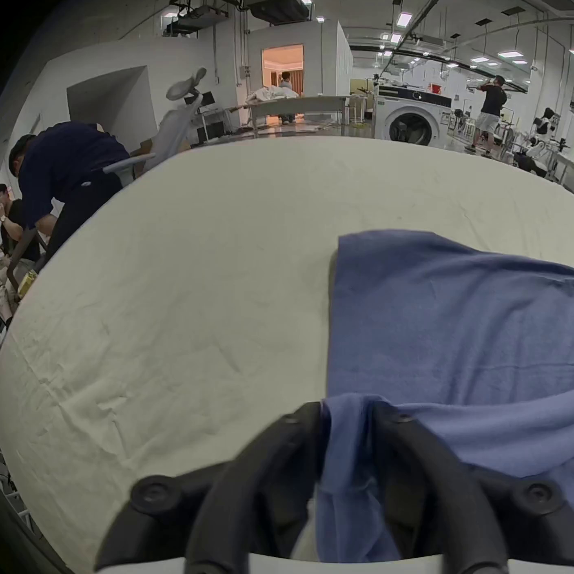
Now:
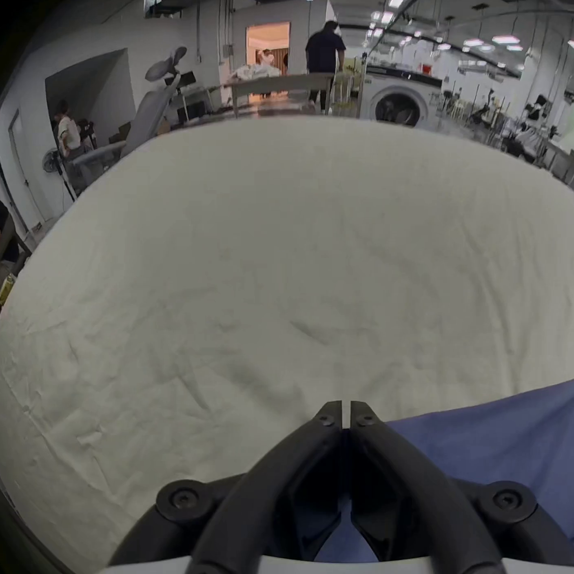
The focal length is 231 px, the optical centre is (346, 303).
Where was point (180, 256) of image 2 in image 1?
[217, 248]
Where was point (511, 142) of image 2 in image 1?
[522, 157]
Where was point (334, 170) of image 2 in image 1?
[355, 182]
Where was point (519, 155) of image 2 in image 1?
[531, 170]
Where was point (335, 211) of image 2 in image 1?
[358, 215]
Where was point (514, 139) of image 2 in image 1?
[525, 154]
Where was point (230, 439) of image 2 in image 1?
[260, 399]
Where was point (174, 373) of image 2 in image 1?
[210, 342]
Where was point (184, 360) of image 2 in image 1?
[221, 331]
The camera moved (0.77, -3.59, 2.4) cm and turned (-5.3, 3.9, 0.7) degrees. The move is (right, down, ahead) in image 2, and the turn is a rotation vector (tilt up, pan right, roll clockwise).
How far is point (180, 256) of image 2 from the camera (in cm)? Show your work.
Same point in image 1: (217, 248)
Lens distortion: too large to triangulate
Depth by eye: about 21.0 cm
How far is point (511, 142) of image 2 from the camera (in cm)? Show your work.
Same point in image 1: (522, 157)
Lens distortion: too large to triangulate
Depth by eye: about 288.9 cm
